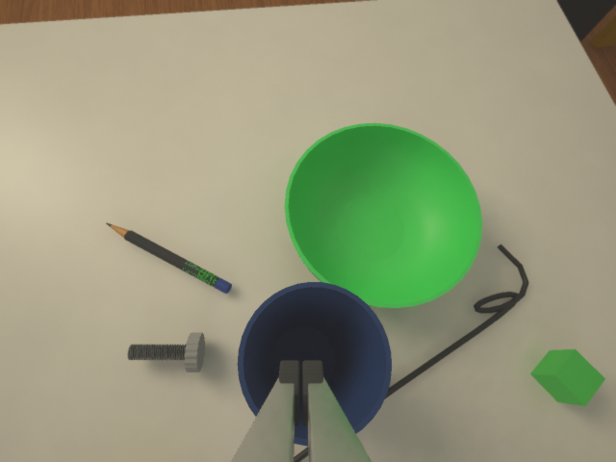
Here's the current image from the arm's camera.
The surface at 615,53 appears at a camera distance of 173.4 cm.
distance from the bowl @ 383,215 to the cube @ 568,376 is roughly 19.1 cm
From the lens, the bolt @ 173,352 is about 27.1 cm away.
The z-distance from the camera to the surface at 216,100 is 37.4 cm.
In camera coordinates, the bowl @ 383,215 has a depth of 33.9 cm.
